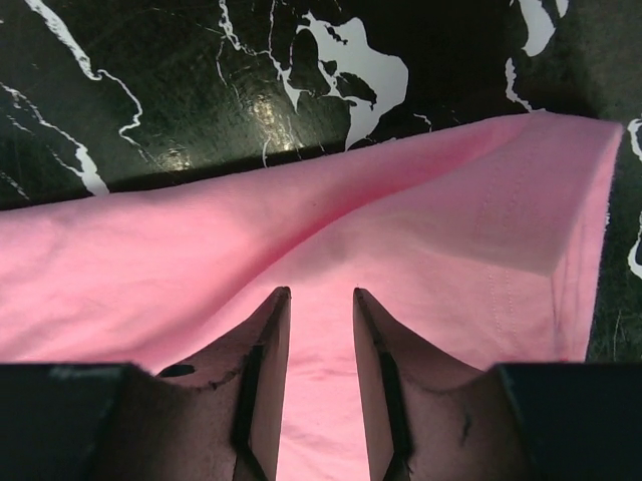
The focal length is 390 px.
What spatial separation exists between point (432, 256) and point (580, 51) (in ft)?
0.261

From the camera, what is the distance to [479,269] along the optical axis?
15.8cm

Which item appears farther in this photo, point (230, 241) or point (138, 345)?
point (138, 345)

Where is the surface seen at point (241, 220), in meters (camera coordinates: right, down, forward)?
(-0.035, -0.010, 0.165)

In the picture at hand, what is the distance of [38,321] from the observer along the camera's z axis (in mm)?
229

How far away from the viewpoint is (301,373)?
0.732 feet

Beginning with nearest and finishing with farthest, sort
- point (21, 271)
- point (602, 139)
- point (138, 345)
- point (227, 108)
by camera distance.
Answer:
point (602, 139), point (227, 108), point (21, 271), point (138, 345)

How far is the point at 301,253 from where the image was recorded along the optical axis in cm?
16.5

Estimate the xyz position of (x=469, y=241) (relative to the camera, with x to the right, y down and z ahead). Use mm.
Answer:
(47, -1, 127)

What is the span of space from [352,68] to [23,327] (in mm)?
244

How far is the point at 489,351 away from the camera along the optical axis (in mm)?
181

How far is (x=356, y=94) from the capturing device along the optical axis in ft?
0.427

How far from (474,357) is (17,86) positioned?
22.6cm

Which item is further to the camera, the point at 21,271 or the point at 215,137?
the point at 21,271

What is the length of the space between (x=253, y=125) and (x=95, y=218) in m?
0.089

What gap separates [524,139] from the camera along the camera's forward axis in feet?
0.391

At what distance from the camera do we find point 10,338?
24.1cm

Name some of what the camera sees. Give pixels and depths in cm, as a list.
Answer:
- pink cloth [451,230]: 13.0 cm
